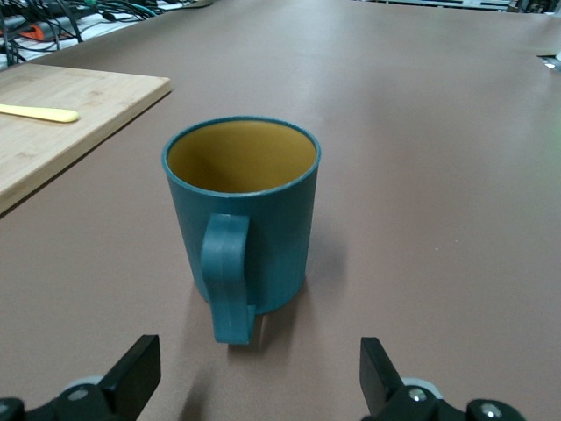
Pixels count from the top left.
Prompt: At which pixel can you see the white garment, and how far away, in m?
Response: No white garment in view, so I can't say.

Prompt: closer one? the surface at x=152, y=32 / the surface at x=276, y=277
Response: Closer: the surface at x=276, y=277

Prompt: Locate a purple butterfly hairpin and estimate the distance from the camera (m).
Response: I don't see a purple butterfly hairpin.

